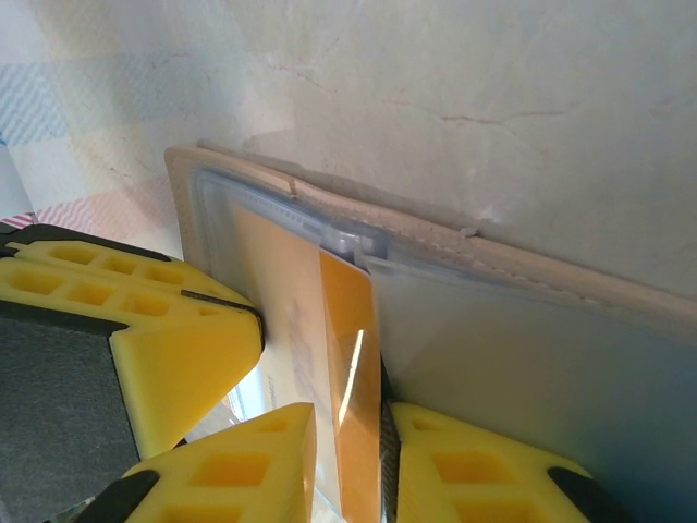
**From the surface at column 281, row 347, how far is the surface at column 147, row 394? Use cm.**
3.6cm

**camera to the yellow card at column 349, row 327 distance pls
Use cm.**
8.9cm

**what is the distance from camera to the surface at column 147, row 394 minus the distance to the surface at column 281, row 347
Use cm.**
-2.5cm

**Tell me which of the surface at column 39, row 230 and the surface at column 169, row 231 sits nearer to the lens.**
the surface at column 39, row 230

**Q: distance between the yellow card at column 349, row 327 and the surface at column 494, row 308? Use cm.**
3.2cm

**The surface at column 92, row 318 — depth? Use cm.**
8.9cm

